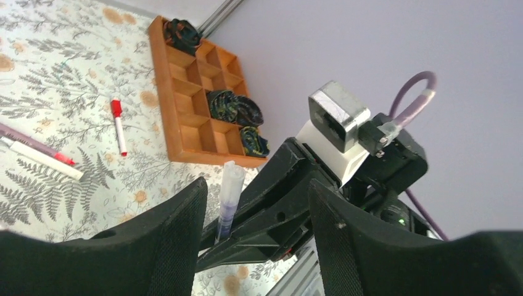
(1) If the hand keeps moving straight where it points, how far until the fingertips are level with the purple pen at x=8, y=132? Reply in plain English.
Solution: Something like 15.1 centimeters.
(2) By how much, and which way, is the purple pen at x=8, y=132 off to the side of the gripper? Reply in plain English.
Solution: 32.4 centimeters to the left or so.
